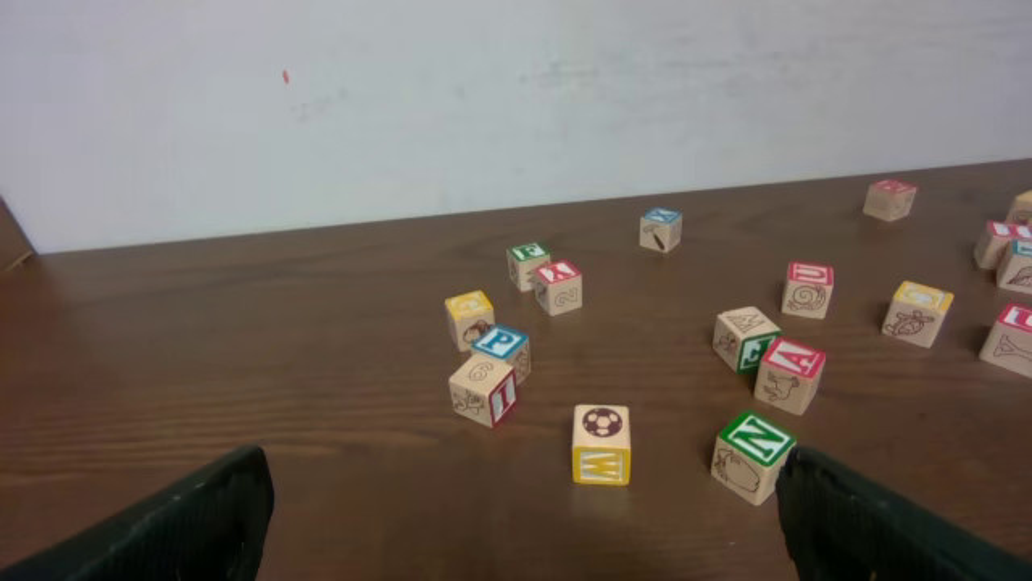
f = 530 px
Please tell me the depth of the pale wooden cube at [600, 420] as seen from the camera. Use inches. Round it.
The depth is 11 inches.
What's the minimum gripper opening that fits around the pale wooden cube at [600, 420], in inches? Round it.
The pale wooden cube at [600, 420]: about 1 inch.
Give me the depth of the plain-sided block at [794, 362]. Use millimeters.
Looks like 309 millimeters.
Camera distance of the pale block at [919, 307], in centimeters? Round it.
Its depth is about 35 centimeters.
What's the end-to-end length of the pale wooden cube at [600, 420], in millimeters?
Around 42 millimeters, longest side.
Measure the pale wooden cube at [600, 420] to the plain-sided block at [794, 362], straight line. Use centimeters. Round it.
13 centimeters
